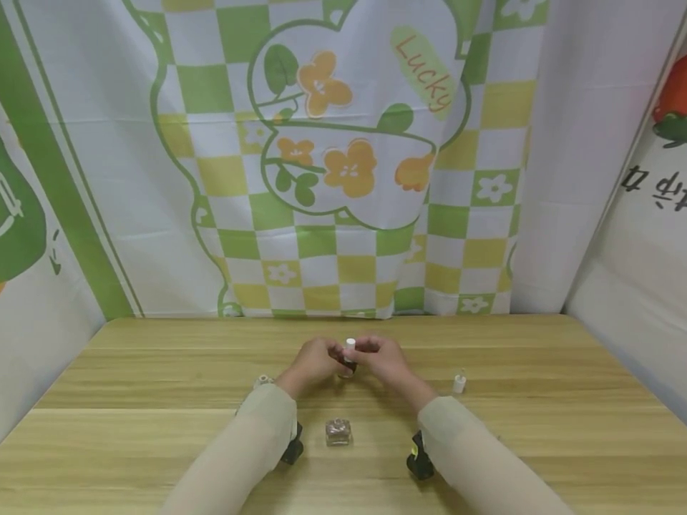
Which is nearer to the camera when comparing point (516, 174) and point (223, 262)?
point (516, 174)

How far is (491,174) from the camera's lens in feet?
1.980

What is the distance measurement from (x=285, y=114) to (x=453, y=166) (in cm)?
29.3

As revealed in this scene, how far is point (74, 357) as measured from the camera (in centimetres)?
62.2

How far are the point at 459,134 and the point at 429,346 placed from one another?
420mm

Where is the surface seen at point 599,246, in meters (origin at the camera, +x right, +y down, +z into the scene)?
(0.501, -0.024, 0.726)

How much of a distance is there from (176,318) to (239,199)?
352 mm

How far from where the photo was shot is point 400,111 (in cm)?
51.7

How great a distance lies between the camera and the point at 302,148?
0.550m

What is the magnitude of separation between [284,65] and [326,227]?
282 mm

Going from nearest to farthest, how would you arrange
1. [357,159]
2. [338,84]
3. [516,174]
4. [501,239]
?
[338,84] < [357,159] < [516,174] < [501,239]

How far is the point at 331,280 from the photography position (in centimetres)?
68.5

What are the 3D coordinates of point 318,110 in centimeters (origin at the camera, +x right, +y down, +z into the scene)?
(-3.7, -24.0, 51.4)

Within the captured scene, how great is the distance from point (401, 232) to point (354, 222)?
0.089m

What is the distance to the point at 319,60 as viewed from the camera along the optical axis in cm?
48.5

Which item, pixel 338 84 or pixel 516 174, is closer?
pixel 338 84

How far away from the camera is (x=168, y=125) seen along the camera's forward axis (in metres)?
0.510

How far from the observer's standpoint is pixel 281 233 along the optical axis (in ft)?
2.026

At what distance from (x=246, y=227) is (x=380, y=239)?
24.0cm

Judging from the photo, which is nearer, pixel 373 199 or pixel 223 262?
pixel 373 199

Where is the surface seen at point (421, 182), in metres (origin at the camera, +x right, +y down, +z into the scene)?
(0.127, -0.136, 0.581)

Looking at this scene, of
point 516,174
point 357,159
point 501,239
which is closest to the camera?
point 357,159

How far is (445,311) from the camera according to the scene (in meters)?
0.778
